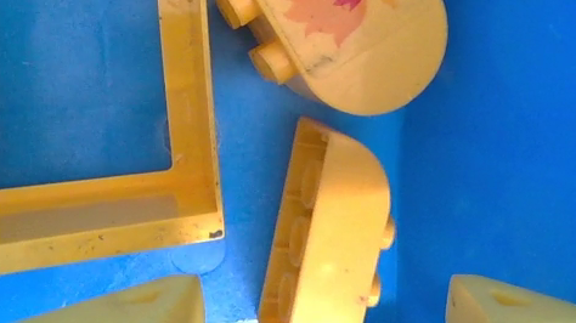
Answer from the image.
Query: What's the distance from the claw tips to the blue bin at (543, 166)? Roughly is fine.
Result: 0.05 m.
